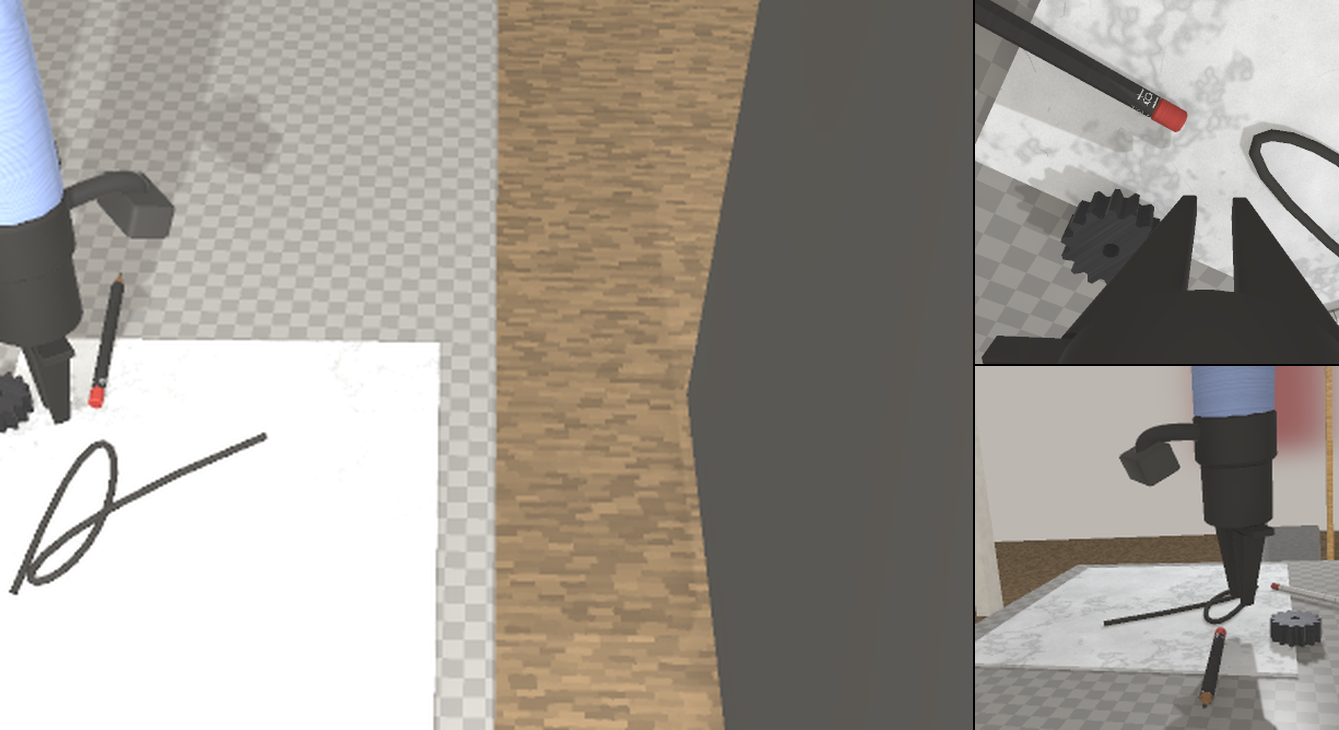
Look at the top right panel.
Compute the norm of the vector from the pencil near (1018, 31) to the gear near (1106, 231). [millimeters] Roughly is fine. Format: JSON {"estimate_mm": 86}
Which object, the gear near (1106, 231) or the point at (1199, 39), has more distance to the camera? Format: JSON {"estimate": "gear near (1106, 231)"}
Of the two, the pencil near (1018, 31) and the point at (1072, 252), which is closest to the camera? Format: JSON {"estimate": "pencil near (1018, 31)"}
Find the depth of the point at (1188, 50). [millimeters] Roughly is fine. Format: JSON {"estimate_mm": 141}
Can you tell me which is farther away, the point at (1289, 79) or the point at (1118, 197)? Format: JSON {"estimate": "point at (1118, 197)"}
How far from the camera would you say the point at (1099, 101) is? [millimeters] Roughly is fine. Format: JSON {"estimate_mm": 154}
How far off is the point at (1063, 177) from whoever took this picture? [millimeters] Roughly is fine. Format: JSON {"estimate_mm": 172}
